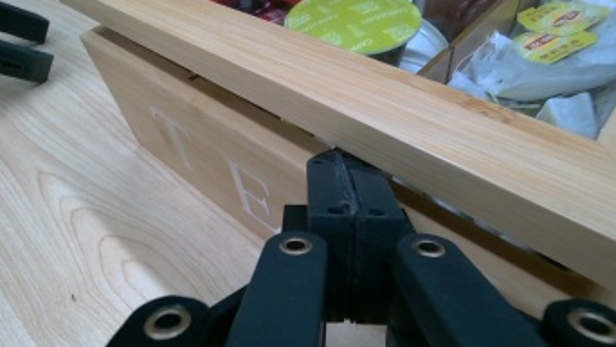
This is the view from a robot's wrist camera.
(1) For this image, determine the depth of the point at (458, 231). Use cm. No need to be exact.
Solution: Maybe 9cm.
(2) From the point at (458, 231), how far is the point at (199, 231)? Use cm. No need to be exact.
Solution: Close to 14cm.
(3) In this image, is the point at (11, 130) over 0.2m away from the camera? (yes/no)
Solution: yes
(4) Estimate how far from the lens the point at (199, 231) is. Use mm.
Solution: Roughly 194mm.
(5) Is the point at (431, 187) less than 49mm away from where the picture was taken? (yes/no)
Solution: no
